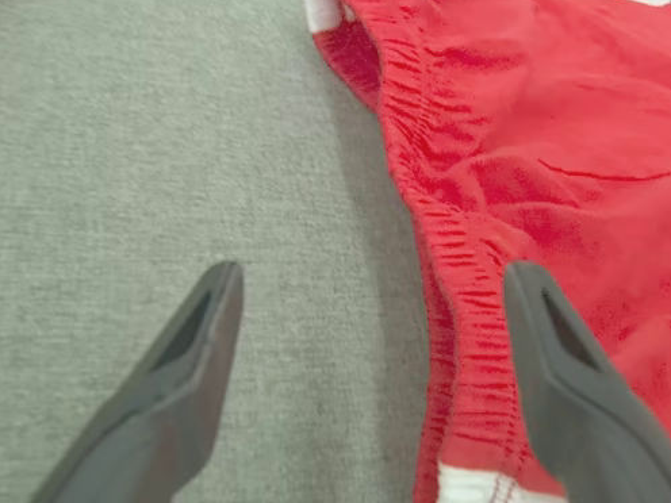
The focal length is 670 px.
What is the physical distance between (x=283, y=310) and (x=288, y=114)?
75 millimetres

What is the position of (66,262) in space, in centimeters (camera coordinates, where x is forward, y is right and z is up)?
(15.9, -6.4, -0.3)

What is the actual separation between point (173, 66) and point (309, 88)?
0.148 feet

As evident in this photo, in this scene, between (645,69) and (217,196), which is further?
(645,69)

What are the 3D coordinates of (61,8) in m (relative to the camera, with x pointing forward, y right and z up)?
(0.221, -0.093, 0.083)

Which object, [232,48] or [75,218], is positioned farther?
[232,48]

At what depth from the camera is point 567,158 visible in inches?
8.72

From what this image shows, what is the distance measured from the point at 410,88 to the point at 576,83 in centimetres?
10.3

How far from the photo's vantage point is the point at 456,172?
0.18 m

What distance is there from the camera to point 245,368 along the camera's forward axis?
15.5cm

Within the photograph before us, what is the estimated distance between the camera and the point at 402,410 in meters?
0.16

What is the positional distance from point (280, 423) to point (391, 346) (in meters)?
0.04

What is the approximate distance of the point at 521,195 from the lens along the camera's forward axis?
0.19 meters

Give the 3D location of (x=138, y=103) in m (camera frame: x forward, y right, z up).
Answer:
(0.198, -0.060, 0.045)

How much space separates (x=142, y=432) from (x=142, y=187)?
11.6 cm

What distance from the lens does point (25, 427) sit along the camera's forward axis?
0.14 metres

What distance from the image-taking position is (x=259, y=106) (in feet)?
0.69

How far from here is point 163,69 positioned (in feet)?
0.69

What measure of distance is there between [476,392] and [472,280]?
0.03 metres

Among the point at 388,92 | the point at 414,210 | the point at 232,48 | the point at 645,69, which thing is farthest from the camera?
the point at 645,69

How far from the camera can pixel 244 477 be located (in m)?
0.14

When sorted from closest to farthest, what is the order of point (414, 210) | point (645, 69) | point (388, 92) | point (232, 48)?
point (414, 210) → point (388, 92) → point (232, 48) → point (645, 69)

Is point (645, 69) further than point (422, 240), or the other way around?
point (645, 69)
